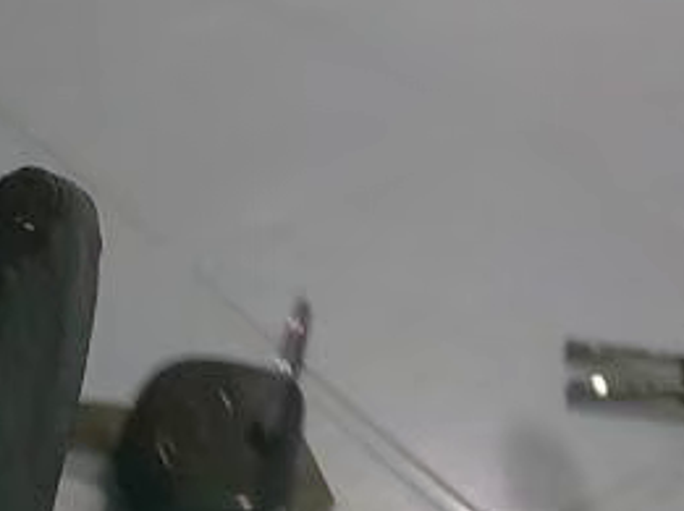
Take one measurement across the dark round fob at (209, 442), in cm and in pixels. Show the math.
Real size ~ 3.3 cm
Edges: (122, 433), (299, 452)
Apparent size = sqrt((299 - 122)**2 + (452 - 433)**2) = 178 px
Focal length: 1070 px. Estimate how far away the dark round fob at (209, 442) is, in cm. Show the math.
Distance = focal length * real size / apparent size = 1070 * 3.3 / 178 = 19.8 cm
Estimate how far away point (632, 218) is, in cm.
28.1
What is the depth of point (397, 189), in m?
0.290
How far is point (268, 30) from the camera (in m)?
0.373
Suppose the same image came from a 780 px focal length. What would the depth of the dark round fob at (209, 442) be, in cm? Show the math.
Distance = focal length * real size / apparent size = 780 * 3.3 / 178 = 14.5 cm
